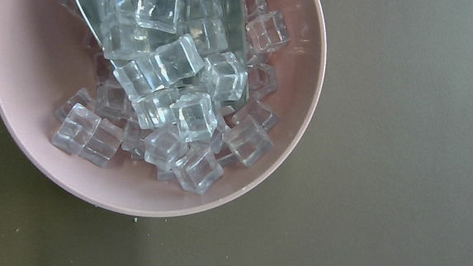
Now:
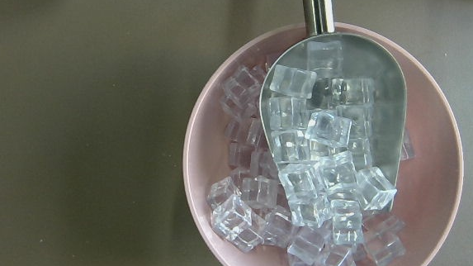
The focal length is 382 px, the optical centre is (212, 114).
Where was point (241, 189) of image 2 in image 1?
[96, 99]
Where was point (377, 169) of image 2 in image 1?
[231, 54]
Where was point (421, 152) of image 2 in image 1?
[294, 33]
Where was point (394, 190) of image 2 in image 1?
[242, 73]
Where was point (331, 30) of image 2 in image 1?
out of view
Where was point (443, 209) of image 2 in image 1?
[310, 91]
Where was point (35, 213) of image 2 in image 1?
out of view
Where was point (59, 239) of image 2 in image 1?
out of view
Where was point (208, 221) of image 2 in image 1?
[45, 135]
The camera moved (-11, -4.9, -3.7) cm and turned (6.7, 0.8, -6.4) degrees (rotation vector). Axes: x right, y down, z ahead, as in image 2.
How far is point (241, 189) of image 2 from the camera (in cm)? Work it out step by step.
Match in image 1: (96, 99)
Lens distortion: small
Without the rotation = (96, 99) rotated by (-6.7, -0.8, 6.4) degrees = (90, 130)
Shift in x = 90 - 241 = -151 px
Pixels from centre = 90 - 212 = -122 px
Depth = (focal length * move right - pixels from centre * move ahead) / shift = (382 * (-11) - (-122) * (-3.7)) / (-151) = (-4202 - 451.4) / (-151) = -4653.4 / (-151) = 30.8 cm
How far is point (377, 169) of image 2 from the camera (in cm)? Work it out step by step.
Match in image 1: (231, 54)
Lens distortion: small
Without the rotation = (231, 54) rotated by (-6.7, -0.8, 6.4) degrees = (229, 101)
Shift in x = 229 - 377 = -148 px
Pixels from centre = 229 - 212 = 17 px
Depth = (focal length * move right - pixels from centre * move ahead) / shift = (382 * (-11) - 17 * (-3.7)) / (-148) = (-4202 - (-62.9)) / (-148) = -4139.1 / (-148) = 28.0 cm
